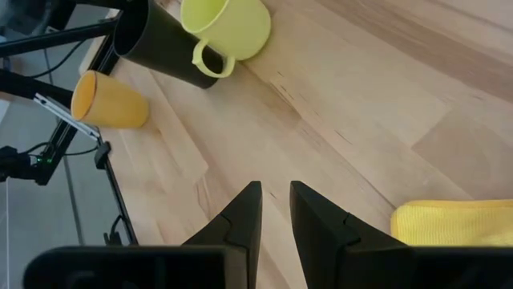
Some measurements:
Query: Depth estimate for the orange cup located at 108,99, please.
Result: 16.4 inches.
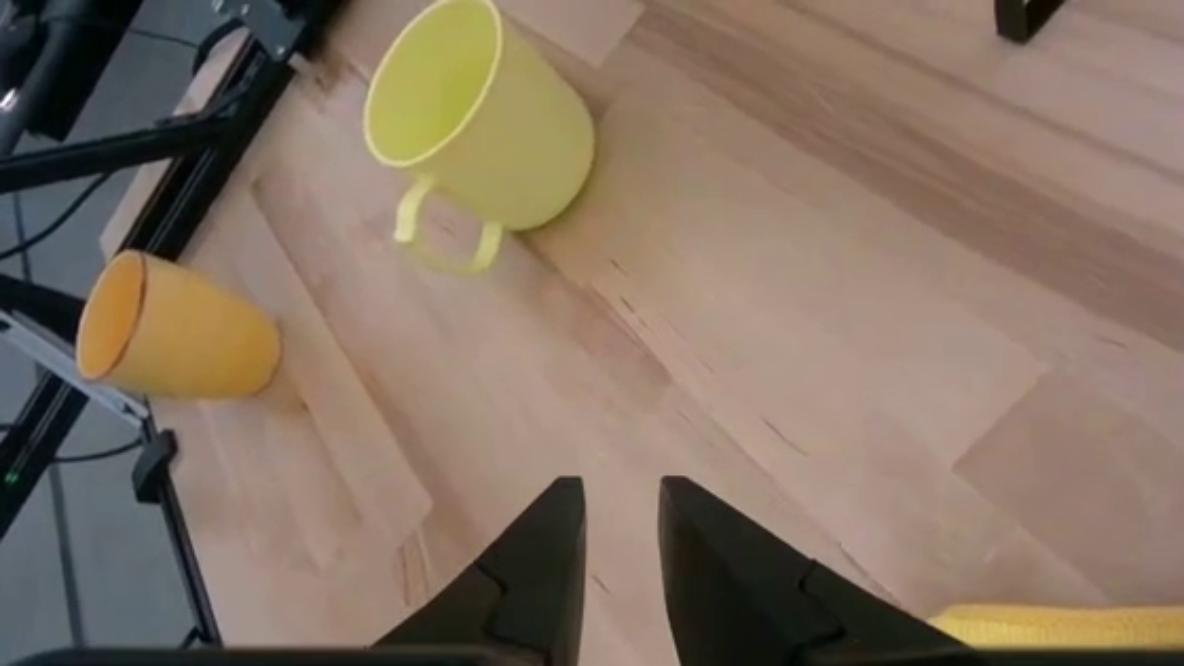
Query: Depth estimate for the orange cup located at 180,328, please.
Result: 16.8 inches.
